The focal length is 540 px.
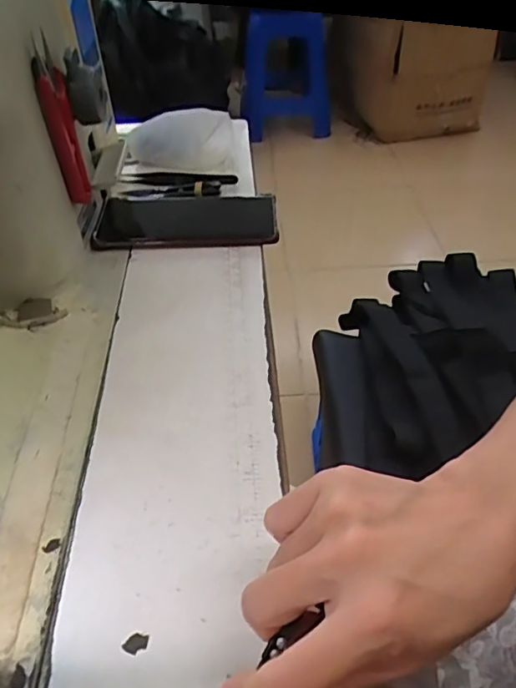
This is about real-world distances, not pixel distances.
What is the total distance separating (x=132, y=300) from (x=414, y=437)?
20.51 inches

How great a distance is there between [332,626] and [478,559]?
0.063 metres

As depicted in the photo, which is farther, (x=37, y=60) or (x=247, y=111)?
(x=247, y=111)

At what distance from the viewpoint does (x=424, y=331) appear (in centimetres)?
98.2

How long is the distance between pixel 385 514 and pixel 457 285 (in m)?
1.040

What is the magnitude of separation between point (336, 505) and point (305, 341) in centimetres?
120.7

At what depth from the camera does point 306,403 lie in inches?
50.84

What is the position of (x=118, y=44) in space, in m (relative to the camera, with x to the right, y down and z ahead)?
(-0.389, -0.832, 1.490)

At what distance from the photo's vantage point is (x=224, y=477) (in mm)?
312

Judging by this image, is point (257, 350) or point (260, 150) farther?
point (260, 150)

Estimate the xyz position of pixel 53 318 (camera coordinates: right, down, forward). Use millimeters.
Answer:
(-155, -19, 405)

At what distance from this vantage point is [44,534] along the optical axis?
0.285 m

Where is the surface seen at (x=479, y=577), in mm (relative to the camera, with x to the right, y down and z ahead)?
(82, 87, 199)

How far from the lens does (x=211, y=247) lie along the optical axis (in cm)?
46.5

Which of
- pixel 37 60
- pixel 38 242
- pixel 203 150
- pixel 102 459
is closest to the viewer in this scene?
pixel 102 459

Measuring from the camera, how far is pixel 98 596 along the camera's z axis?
10.43 inches

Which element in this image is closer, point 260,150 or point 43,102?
point 43,102

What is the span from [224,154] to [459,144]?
212.5 cm

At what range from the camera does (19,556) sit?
27.7cm

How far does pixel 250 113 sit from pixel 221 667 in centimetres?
219.5

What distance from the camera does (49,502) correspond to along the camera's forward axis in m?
0.299

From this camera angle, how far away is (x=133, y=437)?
0.332 meters

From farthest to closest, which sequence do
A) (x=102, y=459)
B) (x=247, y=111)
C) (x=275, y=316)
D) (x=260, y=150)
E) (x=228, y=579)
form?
(x=247, y=111) → (x=260, y=150) → (x=275, y=316) → (x=102, y=459) → (x=228, y=579)
